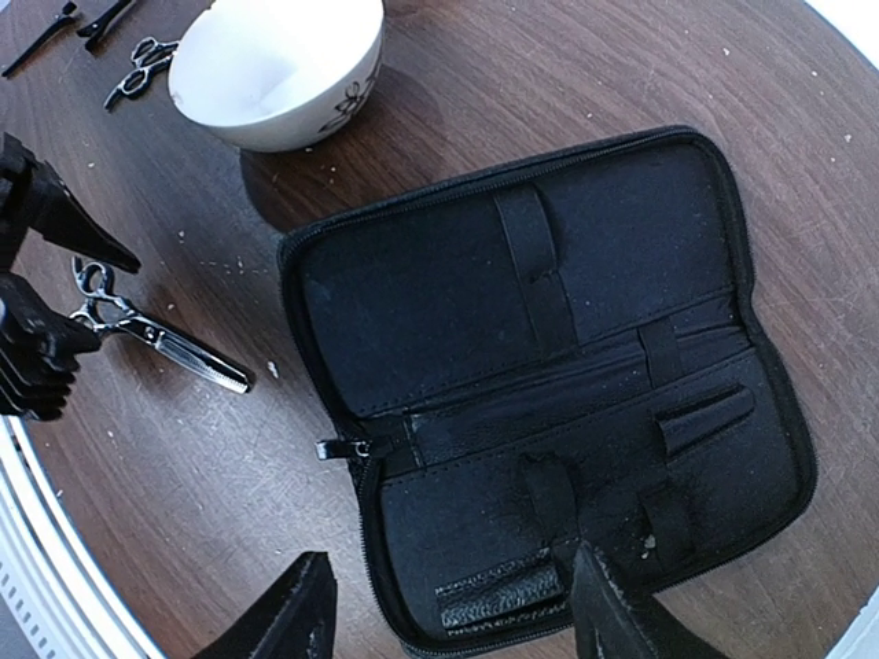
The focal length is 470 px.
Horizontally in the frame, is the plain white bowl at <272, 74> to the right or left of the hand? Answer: Left.
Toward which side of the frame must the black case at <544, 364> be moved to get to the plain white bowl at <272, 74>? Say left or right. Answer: Left.
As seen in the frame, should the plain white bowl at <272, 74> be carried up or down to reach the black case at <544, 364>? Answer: Down.
